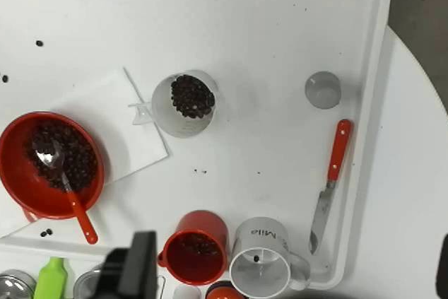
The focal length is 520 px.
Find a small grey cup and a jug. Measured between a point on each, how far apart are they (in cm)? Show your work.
Small grey cup: at (323, 90), depth ~ 67.4 cm
Jug: at (169, 121), depth ~ 73.8 cm
Gap in the image plane ~ 20.6 cm
Depth gap = 73.8 - 67.4 = 6.4 cm
Distance = sqrt(gap in the image plane**2 + depth gap**2) = sqrt(20.6**2 + 6.4**2) = 21.6 cm
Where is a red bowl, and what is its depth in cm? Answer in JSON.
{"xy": [13, 182], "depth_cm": 77.1}
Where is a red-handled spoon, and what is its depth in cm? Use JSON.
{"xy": [78, 211], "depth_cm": 75.9}
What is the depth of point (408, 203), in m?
0.739
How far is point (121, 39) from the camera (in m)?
0.718
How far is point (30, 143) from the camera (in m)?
0.772
